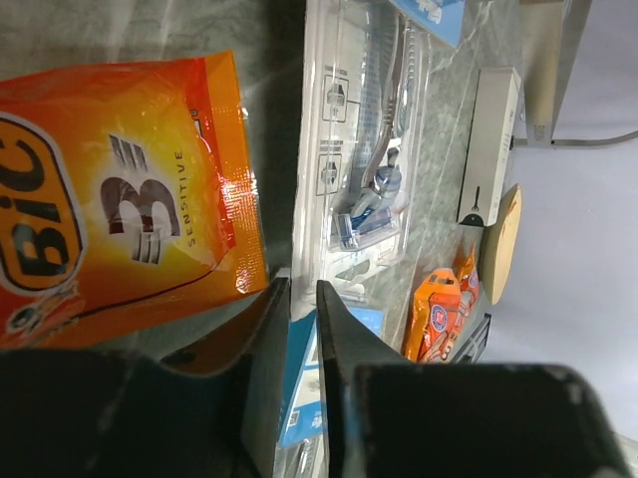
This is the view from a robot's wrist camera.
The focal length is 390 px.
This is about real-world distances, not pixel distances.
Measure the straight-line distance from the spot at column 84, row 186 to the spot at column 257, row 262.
Around 5.8 centimetres
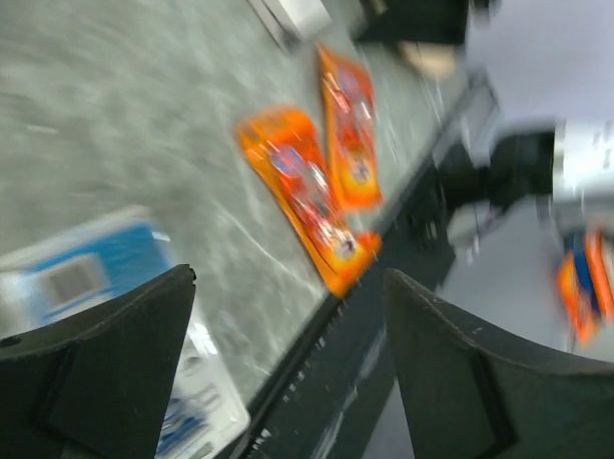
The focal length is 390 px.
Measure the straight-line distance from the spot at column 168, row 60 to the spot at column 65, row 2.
Around 7.7 centimetres
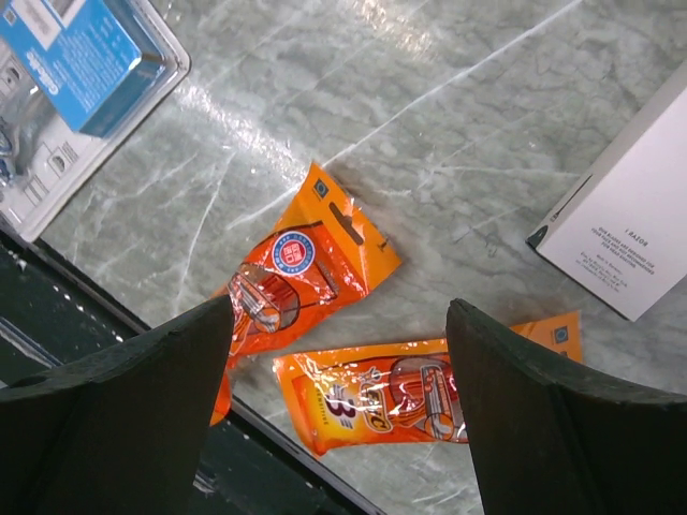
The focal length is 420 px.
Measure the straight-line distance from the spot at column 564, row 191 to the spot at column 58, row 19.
Around 29.6 centimetres
